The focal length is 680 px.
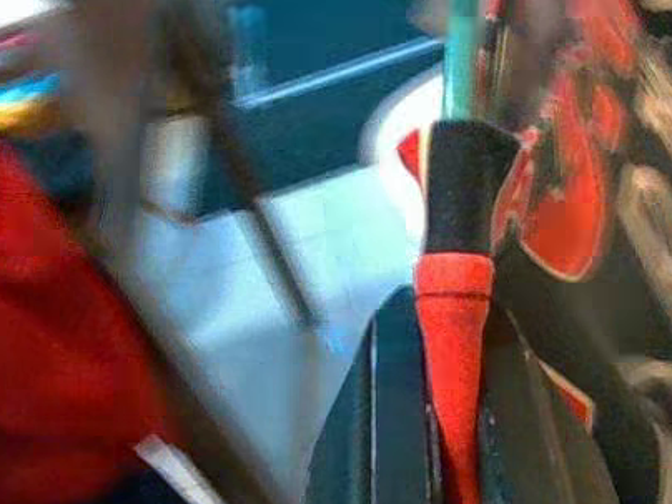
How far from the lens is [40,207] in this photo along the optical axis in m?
0.391

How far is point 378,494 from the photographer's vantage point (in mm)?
65

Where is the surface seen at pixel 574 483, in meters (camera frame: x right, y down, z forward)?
(0.025, 0.024, 0.068)

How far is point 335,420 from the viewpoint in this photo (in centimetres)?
7.6

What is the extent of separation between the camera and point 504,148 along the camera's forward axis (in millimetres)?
81

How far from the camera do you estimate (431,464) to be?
0.068 metres

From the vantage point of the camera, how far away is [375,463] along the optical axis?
0.068m

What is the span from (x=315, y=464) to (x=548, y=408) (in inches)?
1.04

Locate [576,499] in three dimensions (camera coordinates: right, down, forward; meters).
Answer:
(0.025, 0.025, 0.067)

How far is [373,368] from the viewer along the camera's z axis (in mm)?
77

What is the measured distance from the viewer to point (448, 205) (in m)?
0.078

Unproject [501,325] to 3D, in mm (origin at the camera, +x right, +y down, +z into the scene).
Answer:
(21, 9, 82)

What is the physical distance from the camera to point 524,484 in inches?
2.57
